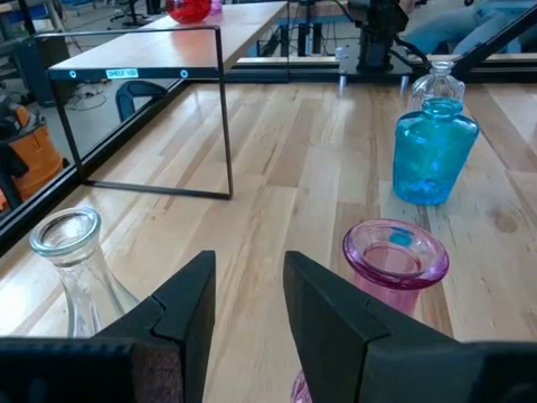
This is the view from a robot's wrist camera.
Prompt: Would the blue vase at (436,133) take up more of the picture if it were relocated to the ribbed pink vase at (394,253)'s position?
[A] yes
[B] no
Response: A

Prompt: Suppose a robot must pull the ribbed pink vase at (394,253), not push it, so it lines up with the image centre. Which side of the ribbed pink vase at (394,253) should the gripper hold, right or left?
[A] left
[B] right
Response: A

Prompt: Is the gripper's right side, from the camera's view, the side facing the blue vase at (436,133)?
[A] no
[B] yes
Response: B

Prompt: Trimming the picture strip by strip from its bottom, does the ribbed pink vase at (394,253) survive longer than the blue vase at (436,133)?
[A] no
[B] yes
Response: A

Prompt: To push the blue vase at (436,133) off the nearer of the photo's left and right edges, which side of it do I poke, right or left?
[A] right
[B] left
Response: B

